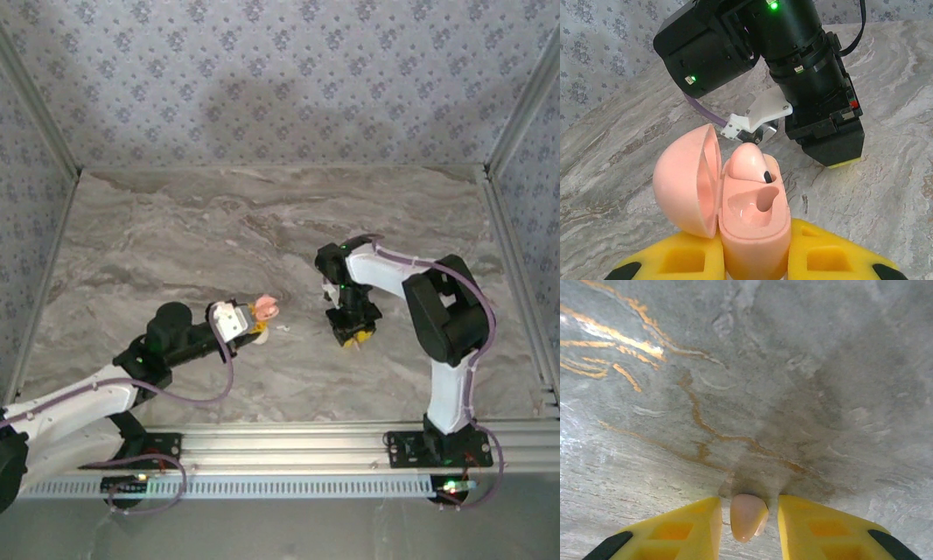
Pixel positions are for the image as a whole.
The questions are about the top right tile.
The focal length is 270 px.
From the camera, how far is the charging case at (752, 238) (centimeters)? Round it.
about 7 cm
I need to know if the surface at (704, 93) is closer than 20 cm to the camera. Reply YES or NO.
NO
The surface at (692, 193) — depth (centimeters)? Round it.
about 6 cm
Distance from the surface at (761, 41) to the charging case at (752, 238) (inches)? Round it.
about 7 in
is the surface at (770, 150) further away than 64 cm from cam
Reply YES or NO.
NO
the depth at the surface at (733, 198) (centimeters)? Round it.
about 8 cm
